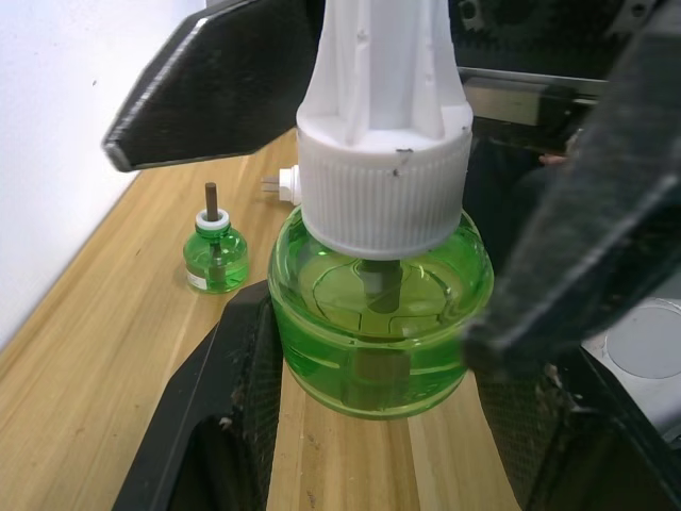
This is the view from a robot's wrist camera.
depth of the spot at pixel (x=405, y=262) (centimeters)	7
the spot at pixel (x=1, y=214) observed depth (centimeters)	23
nearer to lens (the spot at pixel (x=243, y=303) / the spot at pixel (x=116, y=301))	spot at pixel (x=243, y=303)
